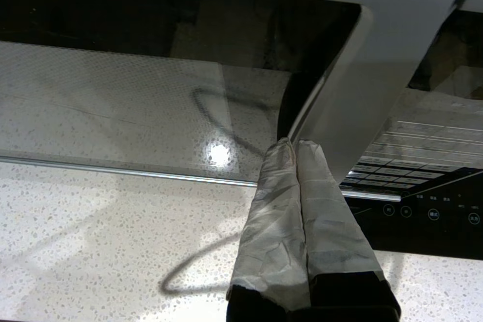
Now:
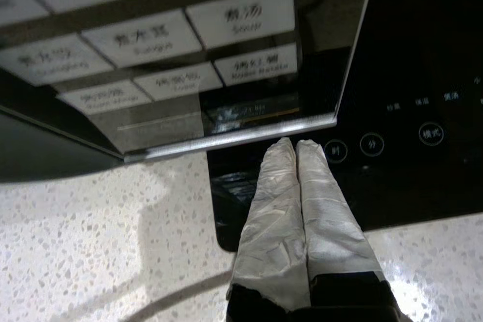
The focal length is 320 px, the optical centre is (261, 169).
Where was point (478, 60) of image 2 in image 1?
[462, 186]
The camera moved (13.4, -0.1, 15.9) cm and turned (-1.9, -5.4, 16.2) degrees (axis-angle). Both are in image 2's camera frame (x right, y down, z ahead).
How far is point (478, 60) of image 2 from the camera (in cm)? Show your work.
In image 1: (462, 186)
Lens distortion: small
With the camera's turn undone = (462, 186) rotated by (1.9, 5.4, -16.2) degrees = (502, 111)
Disparity in y = 111 - 60 = 51 px
Pixels from centre = 111 - 169 = -58 px
Depth = (focal length * move down - pixels from centre * move ahead) / disparity = (320 * (-0.1) - (-58) * 15.9) / 51 = (-32 - (-922.2)) / 51 = 890.2 / 51 = 17.5 cm
